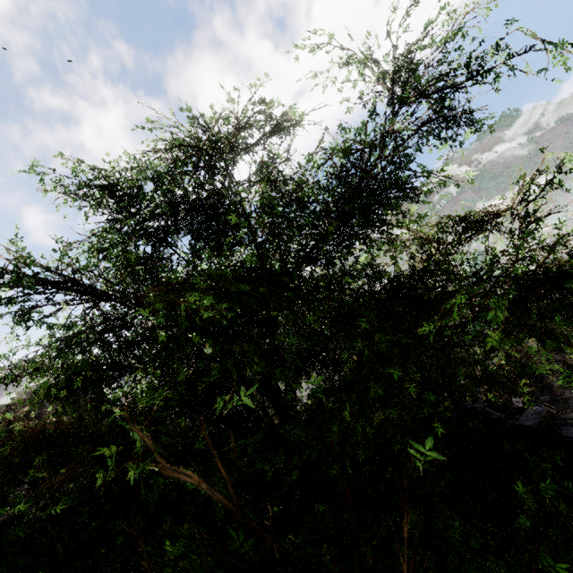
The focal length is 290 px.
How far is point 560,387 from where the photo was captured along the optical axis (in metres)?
12.7

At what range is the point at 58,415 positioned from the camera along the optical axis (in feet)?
20.5

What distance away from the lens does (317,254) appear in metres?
3.79

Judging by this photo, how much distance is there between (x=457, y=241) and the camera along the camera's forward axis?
19.1 ft

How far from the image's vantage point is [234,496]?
51.8 inches

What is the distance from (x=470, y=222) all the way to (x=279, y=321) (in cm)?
470

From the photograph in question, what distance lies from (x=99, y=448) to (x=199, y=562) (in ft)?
2.53

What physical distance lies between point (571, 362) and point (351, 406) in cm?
1799

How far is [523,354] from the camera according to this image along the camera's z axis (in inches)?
701

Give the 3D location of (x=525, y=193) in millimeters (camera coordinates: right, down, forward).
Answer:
(3962, -1539, 4758)

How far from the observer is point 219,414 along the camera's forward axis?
19.8ft

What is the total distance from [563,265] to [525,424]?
431cm

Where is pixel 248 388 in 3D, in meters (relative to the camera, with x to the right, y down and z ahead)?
(-0.97, 2.60, 7.32)

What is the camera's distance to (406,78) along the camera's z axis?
280cm

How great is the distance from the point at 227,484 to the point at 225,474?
5cm

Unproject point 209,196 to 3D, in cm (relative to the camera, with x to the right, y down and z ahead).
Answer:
(-119, -140, 447)

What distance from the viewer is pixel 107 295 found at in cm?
289
